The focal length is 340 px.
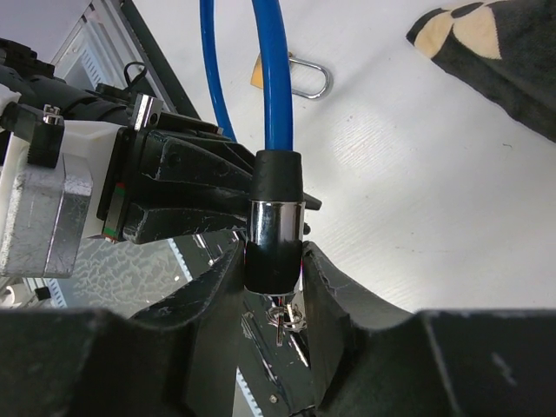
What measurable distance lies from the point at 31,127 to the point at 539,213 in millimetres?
429

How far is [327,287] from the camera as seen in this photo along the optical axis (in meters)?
0.092

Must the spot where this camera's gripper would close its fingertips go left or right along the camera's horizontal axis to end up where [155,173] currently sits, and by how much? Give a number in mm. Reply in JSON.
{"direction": "left", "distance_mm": 56}

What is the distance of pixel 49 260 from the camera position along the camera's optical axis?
0.120 metres

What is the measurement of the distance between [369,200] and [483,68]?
183mm

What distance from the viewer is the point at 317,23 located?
45.3 centimetres

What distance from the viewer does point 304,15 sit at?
0.461 m

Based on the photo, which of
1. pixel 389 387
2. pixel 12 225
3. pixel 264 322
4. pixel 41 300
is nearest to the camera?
pixel 389 387

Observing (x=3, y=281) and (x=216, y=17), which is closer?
(x=216, y=17)

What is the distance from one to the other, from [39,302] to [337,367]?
2.915 ft

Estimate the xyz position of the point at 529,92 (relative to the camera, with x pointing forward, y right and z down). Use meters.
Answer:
(0.305, 0.229, -0.106)

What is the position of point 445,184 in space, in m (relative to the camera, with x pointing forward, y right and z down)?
(0.390, 0.193, -0.029)

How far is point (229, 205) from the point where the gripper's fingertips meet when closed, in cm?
7.1

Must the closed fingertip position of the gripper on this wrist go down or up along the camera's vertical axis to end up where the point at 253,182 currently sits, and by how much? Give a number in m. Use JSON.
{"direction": "up", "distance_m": 0.028}

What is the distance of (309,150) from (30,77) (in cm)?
32.0

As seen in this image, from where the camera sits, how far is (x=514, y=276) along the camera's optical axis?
0.362 meters

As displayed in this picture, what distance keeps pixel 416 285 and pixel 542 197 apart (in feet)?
0.527

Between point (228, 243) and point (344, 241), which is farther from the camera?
point (228, 243)

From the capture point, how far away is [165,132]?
0.170m

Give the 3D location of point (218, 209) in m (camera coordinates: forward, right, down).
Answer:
(0.201, -0.035, 0.000)

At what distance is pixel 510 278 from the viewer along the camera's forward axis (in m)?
0.364

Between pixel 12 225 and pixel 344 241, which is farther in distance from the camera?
pixel 344 241

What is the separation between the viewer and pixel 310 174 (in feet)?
1.525

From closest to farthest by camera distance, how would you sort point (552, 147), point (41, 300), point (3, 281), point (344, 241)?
1. point (552, 147)
2. point (344, 241)
3. point (41, 300)
4. point (3, 281)

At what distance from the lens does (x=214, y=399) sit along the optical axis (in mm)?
77

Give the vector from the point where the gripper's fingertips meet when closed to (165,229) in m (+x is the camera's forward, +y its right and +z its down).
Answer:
(0.031, -0.058, -0.006)

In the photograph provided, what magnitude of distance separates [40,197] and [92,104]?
0.387 feet
